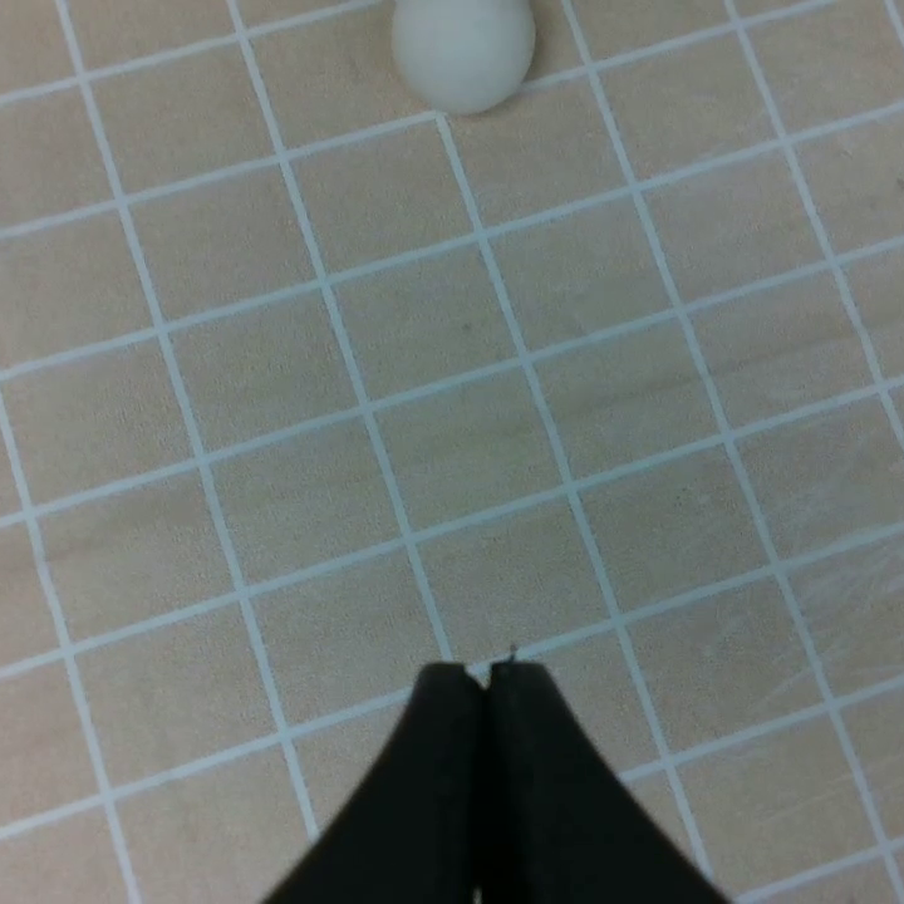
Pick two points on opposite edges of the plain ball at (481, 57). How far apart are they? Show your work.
Actual size ≈ 3.8 cm
Opposite edges: (394, 57), (531, 57)
Size in the image = 531 - 394 = 137 px
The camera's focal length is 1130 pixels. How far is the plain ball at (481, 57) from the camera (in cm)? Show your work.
Distance = focal length × actual size / size in the image = 1130 × 3.8 / 137 = 31.3 cm
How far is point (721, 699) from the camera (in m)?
0.309
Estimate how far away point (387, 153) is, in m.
0.331
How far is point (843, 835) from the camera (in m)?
0.305
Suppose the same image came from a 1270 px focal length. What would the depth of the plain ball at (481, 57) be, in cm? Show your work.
Distance = focal length × actual size / size in the image = 1270 × 3.8 / 137 = 35.2 cm
